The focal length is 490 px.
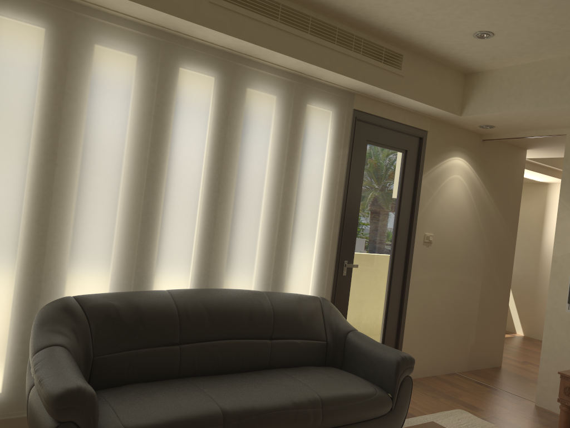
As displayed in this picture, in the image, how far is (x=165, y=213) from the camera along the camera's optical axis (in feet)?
11.0

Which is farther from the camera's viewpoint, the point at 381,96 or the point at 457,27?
the point at 381,96

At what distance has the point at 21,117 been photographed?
2.82 m

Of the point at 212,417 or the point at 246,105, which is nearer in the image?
the point at 212,417

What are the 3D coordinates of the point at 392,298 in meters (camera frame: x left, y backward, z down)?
(-1.04, -4.76, 0.82)

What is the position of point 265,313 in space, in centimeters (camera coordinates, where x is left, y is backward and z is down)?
(14, -338, 68)

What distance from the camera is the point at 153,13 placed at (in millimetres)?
2988

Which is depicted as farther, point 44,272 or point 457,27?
point 457,27

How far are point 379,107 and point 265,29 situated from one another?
1475 millimetres

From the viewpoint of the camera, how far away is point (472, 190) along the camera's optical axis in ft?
17.5

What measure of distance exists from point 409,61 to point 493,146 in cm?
189

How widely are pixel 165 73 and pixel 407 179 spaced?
254 cm

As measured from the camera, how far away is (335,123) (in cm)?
415

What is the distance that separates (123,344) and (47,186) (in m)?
1.03

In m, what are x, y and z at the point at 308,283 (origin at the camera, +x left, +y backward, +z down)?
(-0.19, -4.09, 0.57)

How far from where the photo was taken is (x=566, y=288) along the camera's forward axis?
4483 mm

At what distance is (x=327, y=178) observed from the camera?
414 cm

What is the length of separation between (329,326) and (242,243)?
907 mm

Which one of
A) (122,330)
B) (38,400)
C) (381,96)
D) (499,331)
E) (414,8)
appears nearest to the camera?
(38,400)

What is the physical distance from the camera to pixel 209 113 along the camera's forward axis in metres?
3.48

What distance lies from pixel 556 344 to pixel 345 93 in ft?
9.75

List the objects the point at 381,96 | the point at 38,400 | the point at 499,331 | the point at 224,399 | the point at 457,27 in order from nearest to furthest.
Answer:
the point at 38,400 → the point at 224,399 → the point at 457,27 → the point at 381,96 → the point at 499,331

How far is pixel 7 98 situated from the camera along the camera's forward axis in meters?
2.77
